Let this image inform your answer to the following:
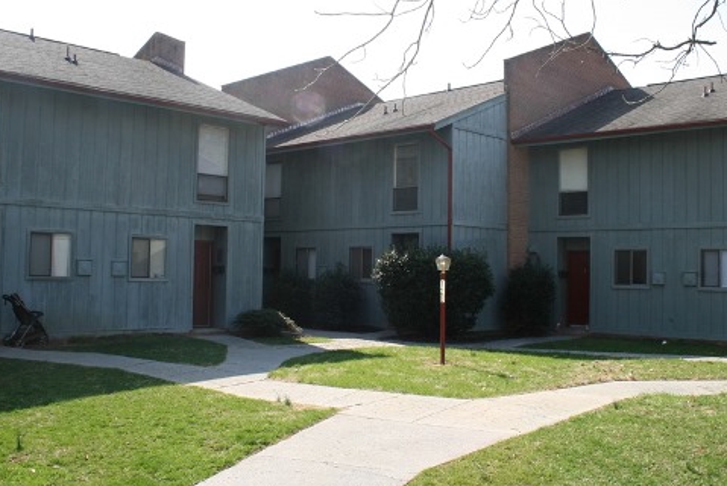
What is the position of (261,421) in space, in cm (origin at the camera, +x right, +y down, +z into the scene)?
(-112, 196, 928)

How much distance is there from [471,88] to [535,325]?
845 cm

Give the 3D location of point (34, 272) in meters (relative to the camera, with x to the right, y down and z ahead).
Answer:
(-7.09, 0.63, 18.18)

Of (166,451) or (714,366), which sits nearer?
(166,451)

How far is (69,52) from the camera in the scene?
68.2 ft

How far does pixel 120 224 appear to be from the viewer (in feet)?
64.2

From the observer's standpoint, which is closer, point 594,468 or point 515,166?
point 594,468

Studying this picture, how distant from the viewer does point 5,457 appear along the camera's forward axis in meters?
7.74

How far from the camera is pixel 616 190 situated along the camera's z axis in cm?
2341

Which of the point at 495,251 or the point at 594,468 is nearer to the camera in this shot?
the point at 594,468

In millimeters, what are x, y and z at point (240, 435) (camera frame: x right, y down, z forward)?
(-1250, 1952, 8603)

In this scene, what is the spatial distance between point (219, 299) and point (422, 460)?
14.9 meters

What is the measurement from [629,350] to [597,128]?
705 cm

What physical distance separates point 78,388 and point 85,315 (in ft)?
25.0

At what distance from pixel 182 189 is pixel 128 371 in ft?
25.9

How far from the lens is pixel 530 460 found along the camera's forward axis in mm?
7495

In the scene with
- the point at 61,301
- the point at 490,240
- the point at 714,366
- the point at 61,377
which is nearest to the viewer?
the point at 61,377

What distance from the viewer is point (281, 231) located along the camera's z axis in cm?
2816

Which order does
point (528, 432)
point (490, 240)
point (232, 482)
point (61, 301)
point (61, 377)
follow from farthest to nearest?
point (490, 240), point (61, 301), point (61, 377), point (528, 432), point (232, 482)

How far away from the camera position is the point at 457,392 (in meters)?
11.6

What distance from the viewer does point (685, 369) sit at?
14.6 meters

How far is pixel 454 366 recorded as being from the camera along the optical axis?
48.1 ft

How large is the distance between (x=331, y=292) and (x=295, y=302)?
1736 mm
